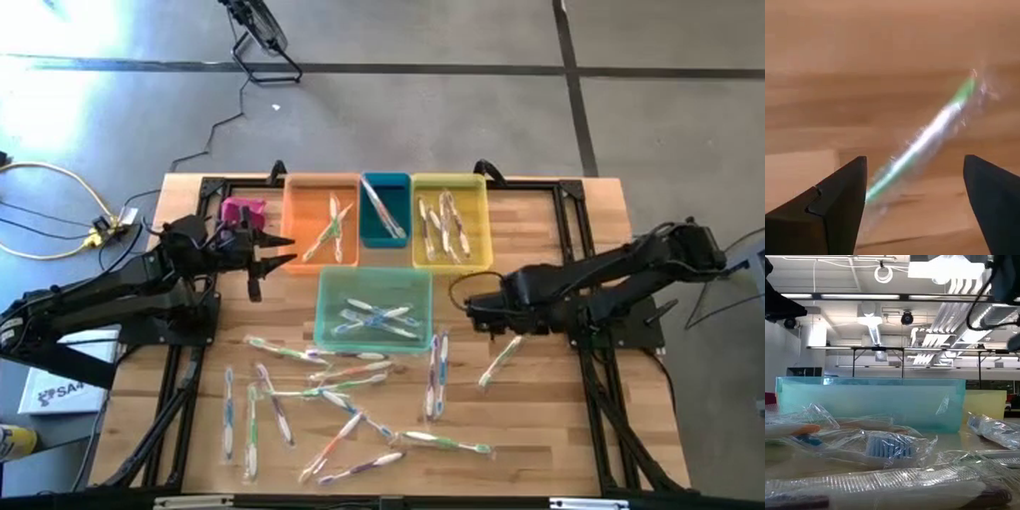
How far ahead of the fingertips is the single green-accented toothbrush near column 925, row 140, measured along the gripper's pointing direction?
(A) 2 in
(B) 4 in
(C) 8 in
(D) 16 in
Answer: (A)
